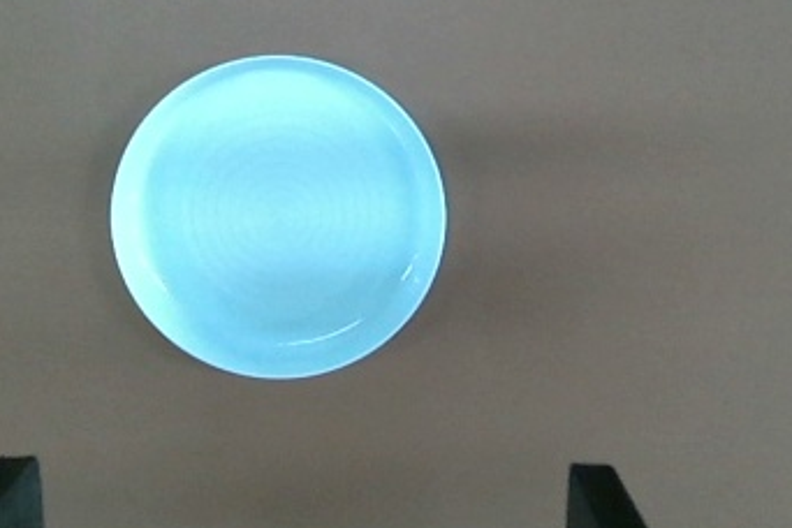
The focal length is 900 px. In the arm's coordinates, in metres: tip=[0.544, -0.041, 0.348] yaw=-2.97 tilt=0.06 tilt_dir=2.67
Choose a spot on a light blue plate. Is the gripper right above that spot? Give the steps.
Light blue plate: at (276, 214)
Spot straight below the gripper: (316, 171)
Error right in the image ≈ -0.024 m
Error up in the image ≈ -0.024 m
Image right, in the arm's axes = (cos(yaw), sin(yaw)) = (cos(-2.97), sin(-2.97)) = (-0.985, -0.171)
Image up, in the arm's axes = (-sin(yaw), cos(yaw)) = (0.171, -0.985)
Move = error right × image right + error up × image up = -0.024 × (-0.985, -0.171) + (-0.024) × (0.171, -0.985) = (0.020, 0.028) m
Target = tip + move = (0.544, -0.041) + (0.020, 0.028) = (0.564, -0.013) m
Length of the move = √(0.020² + 0.028²) = 0.034 m
Lined up (within 0.02 m)? 0.034 ≥ 0.02, so no
